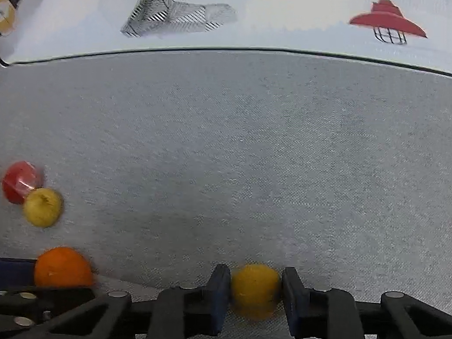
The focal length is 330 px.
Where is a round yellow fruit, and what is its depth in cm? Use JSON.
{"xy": [255, 286], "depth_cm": 13.5}
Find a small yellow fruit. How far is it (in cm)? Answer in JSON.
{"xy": [42, 205], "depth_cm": 17.9}
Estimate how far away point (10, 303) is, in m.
0.097
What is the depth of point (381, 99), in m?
0.227
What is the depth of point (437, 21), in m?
0.270
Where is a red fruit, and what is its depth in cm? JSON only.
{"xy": [23, 178], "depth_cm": 18.7}
